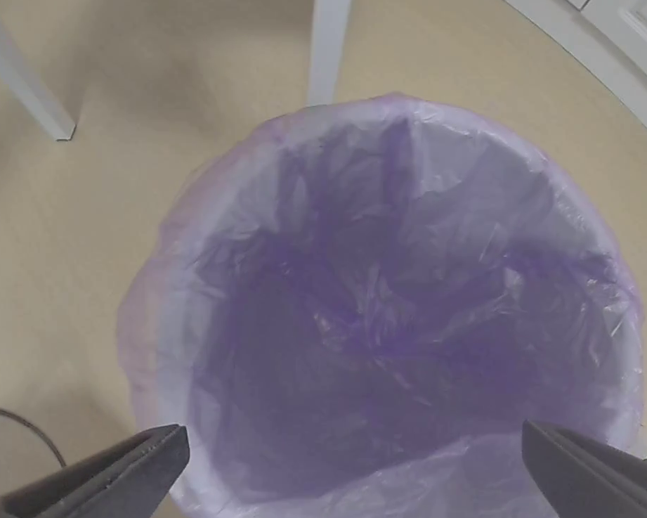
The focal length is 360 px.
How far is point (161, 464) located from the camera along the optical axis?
0.260 ft

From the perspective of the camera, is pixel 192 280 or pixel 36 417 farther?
pixel 36 417

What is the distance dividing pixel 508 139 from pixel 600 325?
11.3 cm

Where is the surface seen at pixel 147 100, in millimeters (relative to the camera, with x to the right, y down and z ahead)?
(-235, -207, 434)

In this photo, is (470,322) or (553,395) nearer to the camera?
(553,395)

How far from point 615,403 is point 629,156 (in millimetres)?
564

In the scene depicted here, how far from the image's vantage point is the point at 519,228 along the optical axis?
19.9 centimetres

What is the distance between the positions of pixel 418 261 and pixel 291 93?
31.8 centimetres

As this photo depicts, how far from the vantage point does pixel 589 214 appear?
0.163 metres

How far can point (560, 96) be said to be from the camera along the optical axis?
0.504 meters

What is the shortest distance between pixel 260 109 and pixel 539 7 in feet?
1.817

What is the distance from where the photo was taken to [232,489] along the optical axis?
0.394ft

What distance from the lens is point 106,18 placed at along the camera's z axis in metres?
0.473

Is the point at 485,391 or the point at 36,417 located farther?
the point at 36,417

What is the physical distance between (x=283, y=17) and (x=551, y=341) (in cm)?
55.1

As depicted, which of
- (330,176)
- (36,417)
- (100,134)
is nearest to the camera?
(330,176)

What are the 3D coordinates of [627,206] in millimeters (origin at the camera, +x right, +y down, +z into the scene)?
(475, -81, 456)

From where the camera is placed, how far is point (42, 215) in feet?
1.258

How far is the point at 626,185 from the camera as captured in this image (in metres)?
0.466

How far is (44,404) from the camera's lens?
328mm

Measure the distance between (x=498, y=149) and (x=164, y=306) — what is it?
176 mm

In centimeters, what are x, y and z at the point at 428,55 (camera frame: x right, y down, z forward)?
(15.7, -31.1, 49.6)

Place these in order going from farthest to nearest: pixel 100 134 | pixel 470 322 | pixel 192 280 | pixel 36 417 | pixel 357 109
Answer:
1. pixel 100 134
2. pixel 36 417
3. pixel 470 322
4. pixel 357 109
5. pixel 192 280
